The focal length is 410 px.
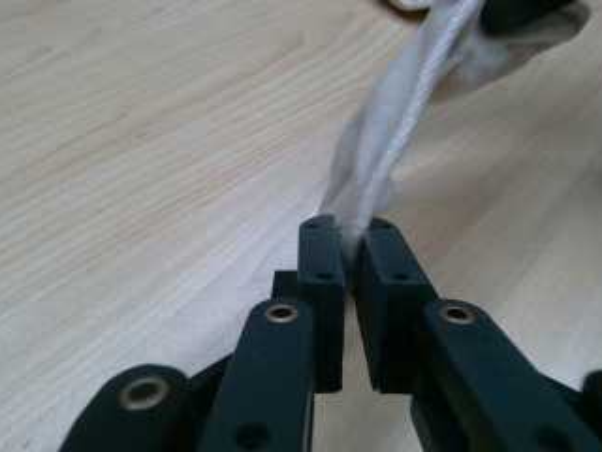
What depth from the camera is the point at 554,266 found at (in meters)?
0.174

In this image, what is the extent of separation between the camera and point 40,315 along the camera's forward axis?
0.154 meters

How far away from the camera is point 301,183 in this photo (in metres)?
0.199

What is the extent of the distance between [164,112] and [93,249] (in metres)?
0.094

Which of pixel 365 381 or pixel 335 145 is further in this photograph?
pixel 335 145

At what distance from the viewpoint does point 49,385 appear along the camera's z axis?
0.139 meters

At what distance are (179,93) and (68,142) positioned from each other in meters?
0.066

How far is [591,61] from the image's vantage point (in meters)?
0.277

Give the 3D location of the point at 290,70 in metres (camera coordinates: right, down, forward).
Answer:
(-0.006, -0.098, 0.257)

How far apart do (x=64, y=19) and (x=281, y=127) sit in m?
0.192

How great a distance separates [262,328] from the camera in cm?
6.9

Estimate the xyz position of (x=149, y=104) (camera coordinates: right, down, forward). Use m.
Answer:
(-0.086, -0.069, 0.232)

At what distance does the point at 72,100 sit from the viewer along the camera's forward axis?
0.233 metres

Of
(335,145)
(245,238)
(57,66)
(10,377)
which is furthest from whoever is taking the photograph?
(57,66)

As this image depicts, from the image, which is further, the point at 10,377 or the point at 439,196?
the point at 439,196

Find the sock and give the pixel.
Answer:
(394,121)

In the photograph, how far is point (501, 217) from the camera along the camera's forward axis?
0.190 metres

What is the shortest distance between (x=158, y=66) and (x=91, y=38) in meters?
0.062
